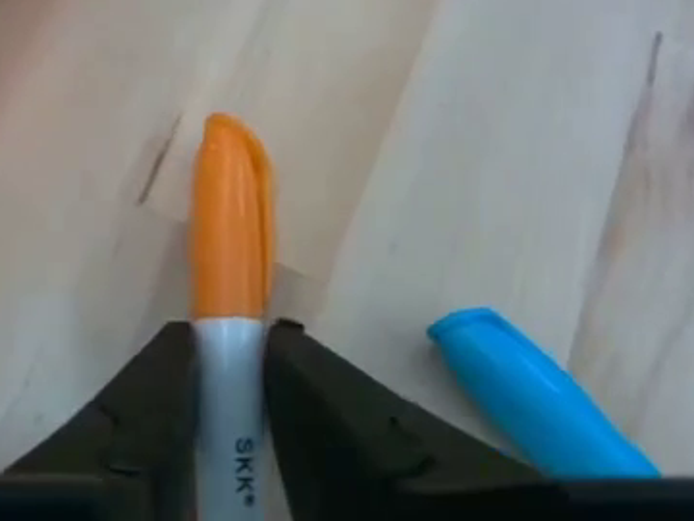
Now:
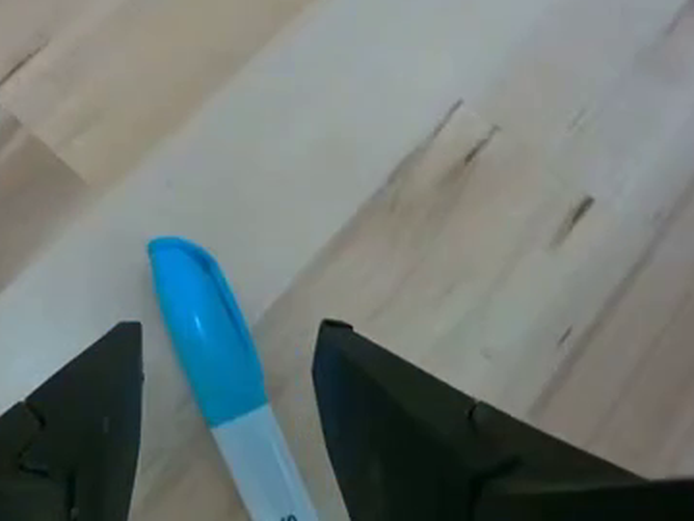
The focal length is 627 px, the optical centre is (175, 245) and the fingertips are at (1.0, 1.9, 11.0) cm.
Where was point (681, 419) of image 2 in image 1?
out of view
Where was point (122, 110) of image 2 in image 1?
[301, 169]
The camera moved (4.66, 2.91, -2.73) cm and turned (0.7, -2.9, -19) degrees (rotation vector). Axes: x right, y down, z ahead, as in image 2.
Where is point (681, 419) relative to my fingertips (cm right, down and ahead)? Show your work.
Match in image 1: out of view, so can't triangulate
Depth: about 12.9 cm
Right of the camera: about 10.6 cm
Down from the camera: about 3.6 cm
From the fingertips = (right, down, depth) - fingertips = (10.6, 3.6, 12.9) - (1.0, 1.9, 11.0) = (9.6, 1.7, 1.9) cm
If I closed now, would that point be between the fingertips? no
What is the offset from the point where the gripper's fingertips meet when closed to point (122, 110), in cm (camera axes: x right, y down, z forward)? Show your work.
Match in image 1: (301, 169)
Lens distortion: small
Without the rotation = (301, 169) rotated by (-0.7, 2.9, 19) degrees = (351, 227)
Shift in x = 351 - 122 = 229 px
Pixels from centre = 351 - 175 = 176 px
Depth = (focal length * move right - pixels from centre * move ahead) / shift = (627 * 4.66 - 176 * (-2.73)) / 229 = (2921.82 - (-480.48)) / 229 = 3402.3 / 229 = 14.9 cm
Right of the camera = (x - centre x) * depth / focal length = (122 - 175) * 14.9 / 627 = -1.3 cm
Down from the camera = (y - centre y) * depth / focal length = (110 - 245) * 14.9 / 627 = -3.2 cm
From the fingertips = (right, down, depth) - fingertips = (-1.3, -3.2, 14.9) - (1.0, 1.9, 11.0) = (-2.3, -5.1, 3.9) cm
If I closed now, would that point be between the fingertips? no
